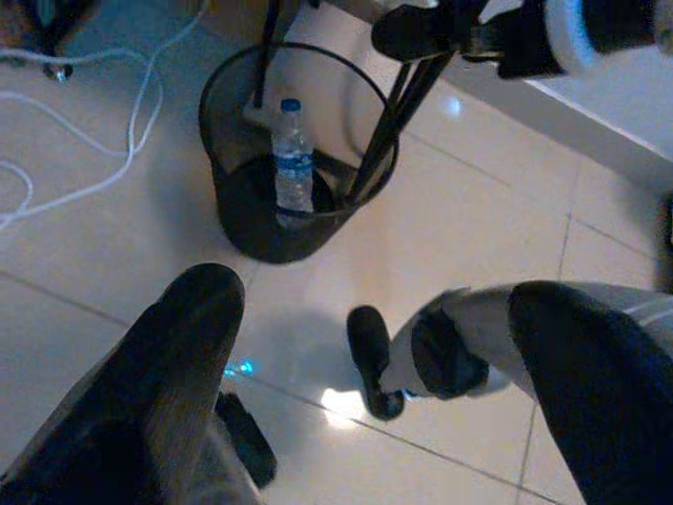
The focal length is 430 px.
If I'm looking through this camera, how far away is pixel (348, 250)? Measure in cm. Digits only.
77.2
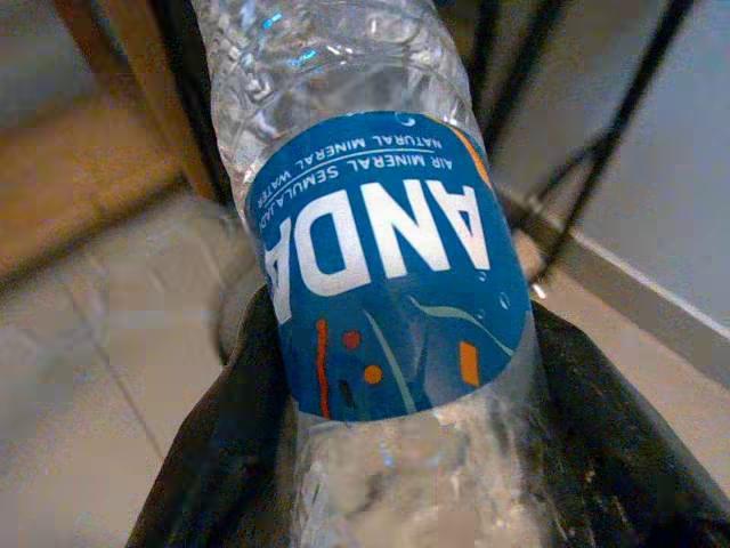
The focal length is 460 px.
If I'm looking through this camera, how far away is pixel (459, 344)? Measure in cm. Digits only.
6.4
